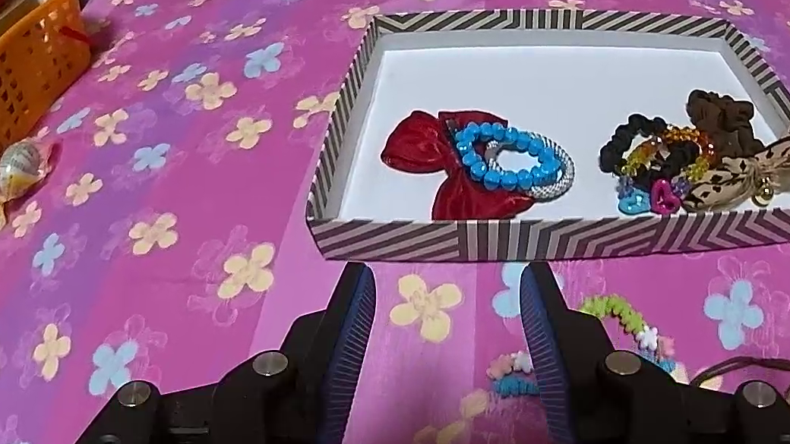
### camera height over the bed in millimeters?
207 mm

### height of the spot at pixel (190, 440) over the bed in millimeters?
133 mm

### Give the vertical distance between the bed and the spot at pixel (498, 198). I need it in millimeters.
16 mm

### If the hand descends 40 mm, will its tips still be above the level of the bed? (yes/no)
yes

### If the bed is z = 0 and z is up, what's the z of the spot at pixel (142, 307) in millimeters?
0 mm

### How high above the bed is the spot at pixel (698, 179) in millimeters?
21 mm

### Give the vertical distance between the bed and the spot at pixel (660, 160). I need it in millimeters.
18 mm

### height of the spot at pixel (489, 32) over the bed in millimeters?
17 mm

